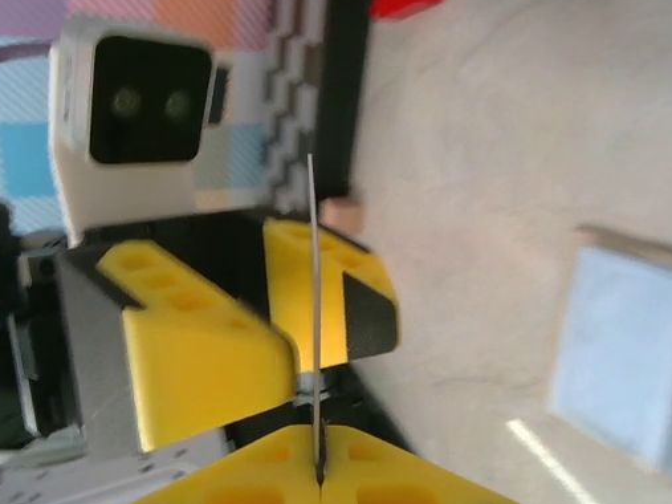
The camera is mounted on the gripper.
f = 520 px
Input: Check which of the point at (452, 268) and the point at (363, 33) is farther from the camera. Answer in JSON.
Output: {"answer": "point at (363, 33)"}
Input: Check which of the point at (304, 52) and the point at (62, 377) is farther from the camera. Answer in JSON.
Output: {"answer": "point at (304, 52)"}
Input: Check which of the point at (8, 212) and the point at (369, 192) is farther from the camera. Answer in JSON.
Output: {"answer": "point at (369, 192)"}
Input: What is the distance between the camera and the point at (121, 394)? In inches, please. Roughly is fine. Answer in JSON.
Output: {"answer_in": 5}
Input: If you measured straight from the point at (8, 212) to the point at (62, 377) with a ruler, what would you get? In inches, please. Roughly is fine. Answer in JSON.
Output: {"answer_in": 4}
